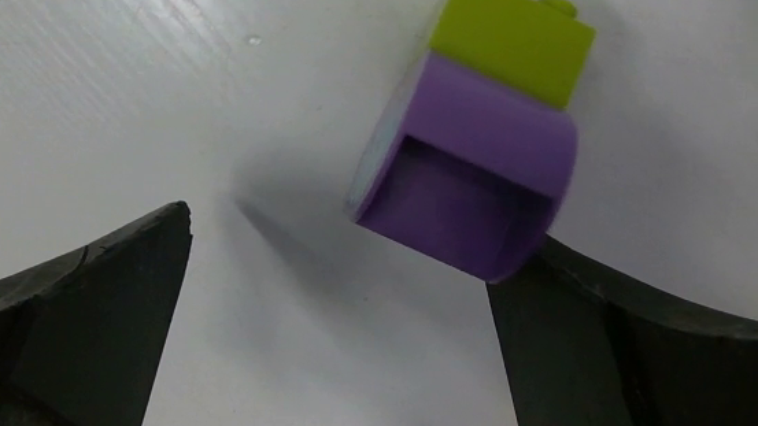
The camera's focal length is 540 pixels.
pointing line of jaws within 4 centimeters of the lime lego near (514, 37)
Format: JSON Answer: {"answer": false}
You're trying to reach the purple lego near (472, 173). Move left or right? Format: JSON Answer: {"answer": "right"}
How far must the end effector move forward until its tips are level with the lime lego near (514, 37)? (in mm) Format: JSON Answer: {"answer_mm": 9}
